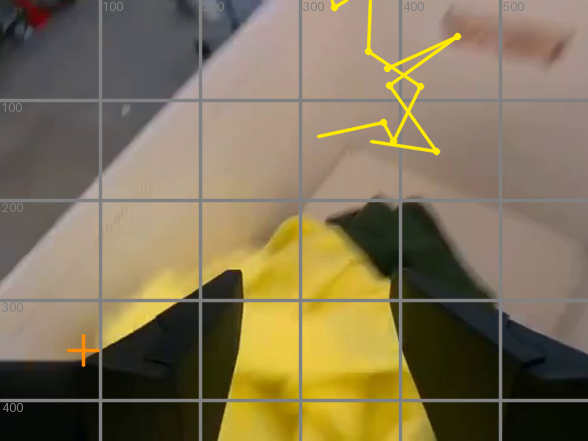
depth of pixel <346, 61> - 366 millimeters
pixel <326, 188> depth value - 460 millimeters
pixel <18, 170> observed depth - 1680 millimeters
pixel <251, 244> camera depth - 404 millimeters
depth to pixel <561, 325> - 347 millimeters
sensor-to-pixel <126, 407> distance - 45 millimeters
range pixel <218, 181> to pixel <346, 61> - 164 millimeters
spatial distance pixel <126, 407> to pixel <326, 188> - 423 millimeters
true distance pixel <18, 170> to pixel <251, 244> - 1749 millimeters
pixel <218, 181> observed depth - 322 millimeters
